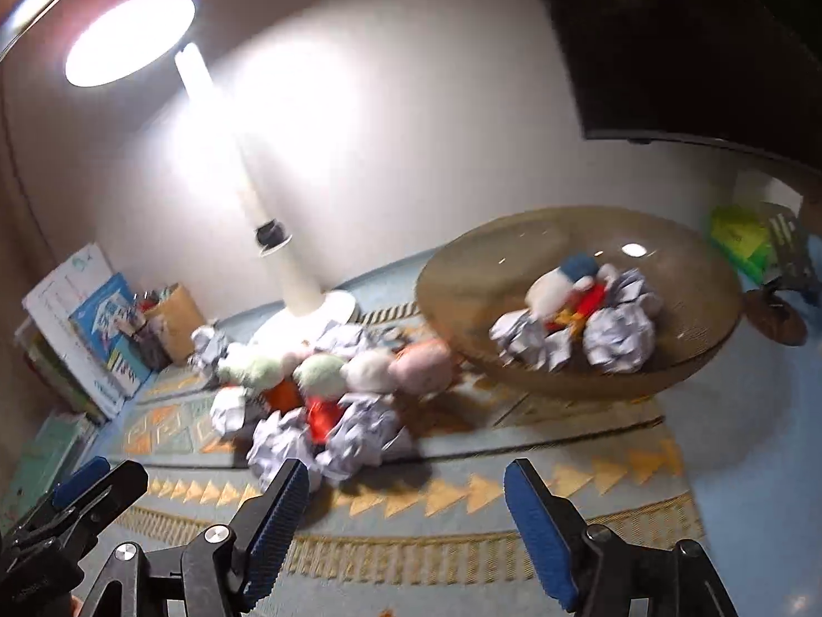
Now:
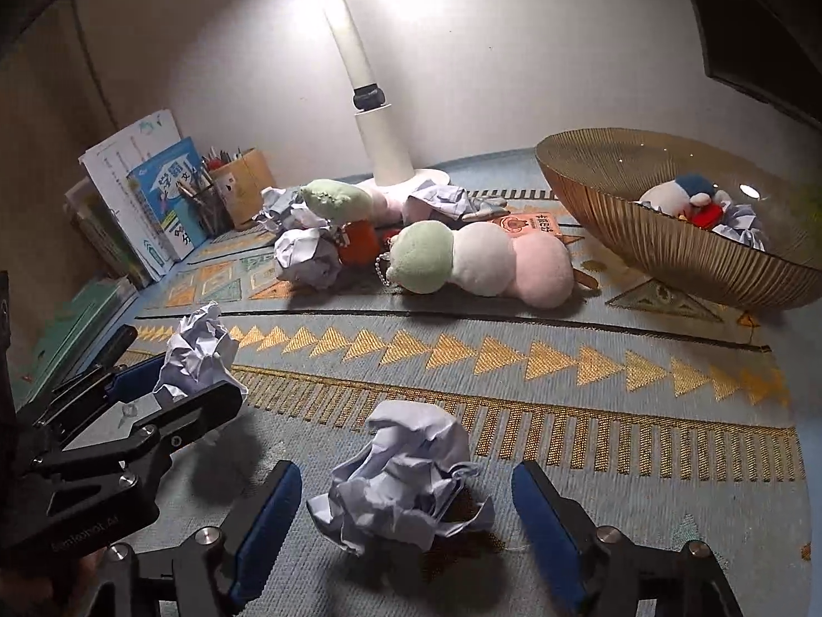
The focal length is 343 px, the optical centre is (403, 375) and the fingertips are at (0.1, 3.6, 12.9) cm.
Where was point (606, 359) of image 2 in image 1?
[493, 482]
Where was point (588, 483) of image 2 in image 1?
[481, 595]
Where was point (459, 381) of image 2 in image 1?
[374, 525]
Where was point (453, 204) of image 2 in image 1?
[355, 347]
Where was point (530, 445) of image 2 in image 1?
[433, 571]
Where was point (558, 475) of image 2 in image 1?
[457, 590]
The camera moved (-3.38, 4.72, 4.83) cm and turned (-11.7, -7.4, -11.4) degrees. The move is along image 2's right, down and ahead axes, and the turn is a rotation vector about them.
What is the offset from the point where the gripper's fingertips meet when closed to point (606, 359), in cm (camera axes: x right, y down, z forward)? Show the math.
In image 1: (493, 482)
Lens distortion: too large to triangulate
Depth ~ 15.6 cm
Right of the camera ~ 10.5 cm
Down from the camera ~ -0.8 cm
Offset = (right, down, depth) - fingertips = (10.5, -0.8, 15.6) - (0.1, 3.6, 12.9) = (10.4, -4.4, 2.7) cm
Between the fingers? no
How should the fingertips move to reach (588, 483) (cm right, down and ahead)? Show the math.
In image 1: (481, 595)
Lens distortion: too large to triangulate
Depth ~ 12.0 cm
Right of the camera ~ 7.5 cm
Down from the camera ~ 4.4 cm
Offset = (right, down, depth) - fingertips = (7.5, 4.4, 12.0) - (0.1, 3.6, 12.9) = (7.4, 0.8, -0.9) cm
Between the fingers? no
